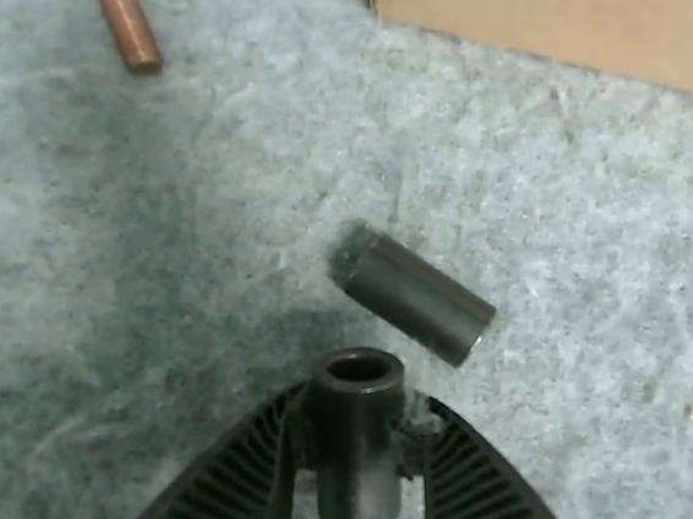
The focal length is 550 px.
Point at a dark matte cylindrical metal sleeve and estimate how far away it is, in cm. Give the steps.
Position in the image: (404, 289)
Edge pixels: (358, 259), (479, 340)
Size in the image = sqrt((479 - 358)^2 + (340 - 259)^2) = 146 px
Physical size ≈ 3.3 cm
Depth = focal length * physical size / size in the image = 550 * 3.3 / 146 = 12.4 cm
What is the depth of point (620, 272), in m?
0.146
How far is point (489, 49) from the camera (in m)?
0.161
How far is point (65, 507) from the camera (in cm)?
12.2
